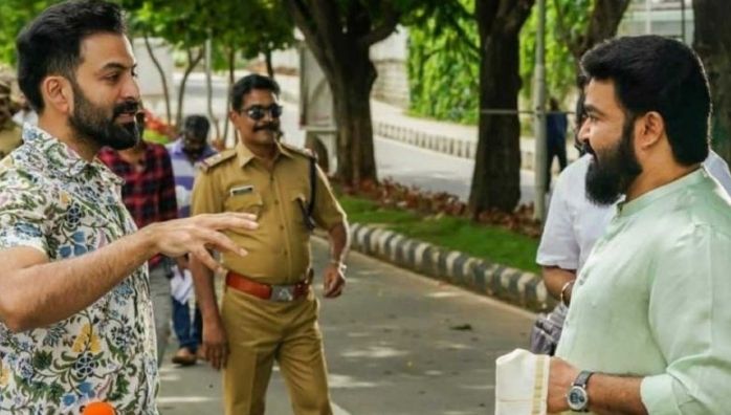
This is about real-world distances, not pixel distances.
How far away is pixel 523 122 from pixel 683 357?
3358 cm

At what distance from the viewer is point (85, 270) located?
379 cm

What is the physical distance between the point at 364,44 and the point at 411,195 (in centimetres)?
230

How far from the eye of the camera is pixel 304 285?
24.6 feet

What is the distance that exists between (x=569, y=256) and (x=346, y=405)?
4251 millimetres

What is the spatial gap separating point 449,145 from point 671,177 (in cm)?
3309

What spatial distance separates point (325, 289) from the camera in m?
7.73

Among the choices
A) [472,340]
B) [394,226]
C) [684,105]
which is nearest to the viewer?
[684,105]

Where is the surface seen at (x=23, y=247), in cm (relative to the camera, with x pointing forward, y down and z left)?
(385, 8, 70)

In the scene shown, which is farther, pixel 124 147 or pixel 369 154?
pixel 369 154

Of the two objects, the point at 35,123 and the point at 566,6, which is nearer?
the point at 35,123

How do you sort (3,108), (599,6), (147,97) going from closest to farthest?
(3,108)
(599,6)
(147,97)

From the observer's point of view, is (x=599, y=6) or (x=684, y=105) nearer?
(x=684, y=105)

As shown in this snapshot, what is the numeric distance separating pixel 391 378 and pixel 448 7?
36.1 feet

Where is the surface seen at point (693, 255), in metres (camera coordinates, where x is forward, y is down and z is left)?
(3.62, 0.09, -0.63)

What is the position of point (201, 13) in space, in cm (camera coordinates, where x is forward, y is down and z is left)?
(2823, -290, 245)

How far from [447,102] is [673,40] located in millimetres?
39708

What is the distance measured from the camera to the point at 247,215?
12.3ft

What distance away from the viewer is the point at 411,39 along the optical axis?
1725 inches

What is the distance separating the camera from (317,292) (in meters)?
14.9

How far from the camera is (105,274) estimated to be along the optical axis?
380 cm

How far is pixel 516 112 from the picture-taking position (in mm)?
18188

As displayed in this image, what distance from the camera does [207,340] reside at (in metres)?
7.27
